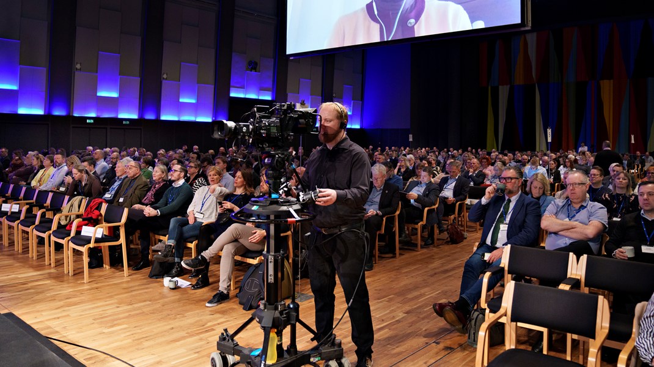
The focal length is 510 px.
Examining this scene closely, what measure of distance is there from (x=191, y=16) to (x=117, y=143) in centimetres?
444

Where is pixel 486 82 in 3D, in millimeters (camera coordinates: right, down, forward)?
(6103, -3839, 19578)

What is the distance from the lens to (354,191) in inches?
102

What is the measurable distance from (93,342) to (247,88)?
47.0 feet

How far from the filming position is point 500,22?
25.0ft

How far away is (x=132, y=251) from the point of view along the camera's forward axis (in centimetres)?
644

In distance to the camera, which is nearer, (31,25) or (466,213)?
(466,213)

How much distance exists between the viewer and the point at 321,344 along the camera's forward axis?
9.10ft

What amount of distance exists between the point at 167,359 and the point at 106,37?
1303cm

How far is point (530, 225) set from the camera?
3.91 m

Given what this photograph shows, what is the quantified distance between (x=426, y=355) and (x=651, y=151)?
54.2 feet

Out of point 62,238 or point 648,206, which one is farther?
point 62,238

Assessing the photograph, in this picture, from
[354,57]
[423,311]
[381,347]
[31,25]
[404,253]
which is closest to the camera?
[381,347]

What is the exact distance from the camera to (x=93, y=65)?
1396cm

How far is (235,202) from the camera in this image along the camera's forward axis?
503cm

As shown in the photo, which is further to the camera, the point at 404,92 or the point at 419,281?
the point at 404,92

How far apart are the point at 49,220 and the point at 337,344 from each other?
4828 millimetres

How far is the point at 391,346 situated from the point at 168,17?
14.1 metres

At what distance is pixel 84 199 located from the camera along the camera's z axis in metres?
5.97

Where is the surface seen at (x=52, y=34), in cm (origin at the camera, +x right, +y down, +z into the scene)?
(-710, -385, 1325)

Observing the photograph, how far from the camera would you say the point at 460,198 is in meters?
7.23

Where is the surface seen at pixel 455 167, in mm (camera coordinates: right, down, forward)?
(1874, -227, 7469)

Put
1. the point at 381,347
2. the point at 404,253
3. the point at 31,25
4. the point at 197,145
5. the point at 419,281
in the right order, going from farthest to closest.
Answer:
the point at 197,145
the point at 31,25
the point at 404,253
the point at 419,281
the point at 381,347
